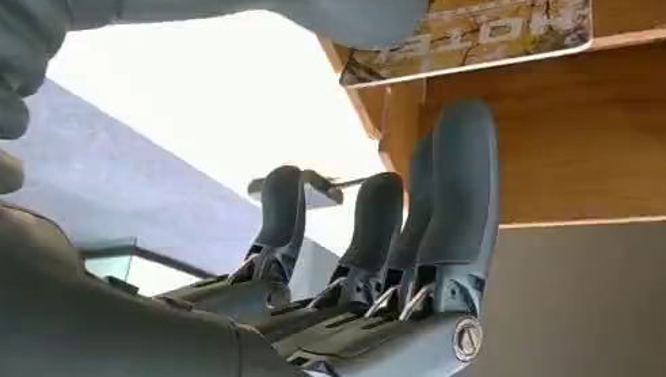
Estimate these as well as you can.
[request] Which has the larger distance to the camera, the point at (x=406, y=130) or the card located at (x=474, y=18)? Use a full sentence.
[reply] Between the point at (x=406, y=130) and the card located at (x=474, y=18), the object deeper in the scene is the point at (x=406, y=130).
[request] Which has the larger distance to the camera, the point at (x=335, y=120) or the point at (x=619, y=190)? Use a full sentence.
[reply] Between the point at (x=335, y=120) and the point at (x=619, y=190), the object deeper in the scene is the point at (x=335, y=120).
[request] Which has the larger distance to the camera, the point at (x=578, y=152) or the point at (x=191, y=86)? Use a full sentence.
[reply] Between the point at (x=578, y=152) and the point at (x=191, y=86), the object deeper in the scene is the point at (x=191, y=86).
[request] Which has the larger distance to the camera, the point at (x=533, y=289) or the point at (x=606, y=80)? Use a full sentence.
[reply] Between the point at (x=533, y=289) and the point at (x=606, y=80), the object deeper in the scene is the point at (x=533, y=289).
